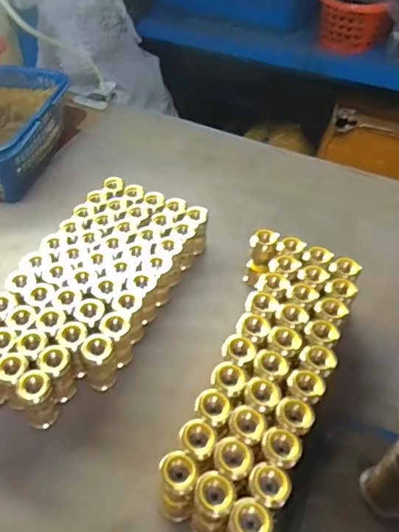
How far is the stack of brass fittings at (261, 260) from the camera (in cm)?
60.8
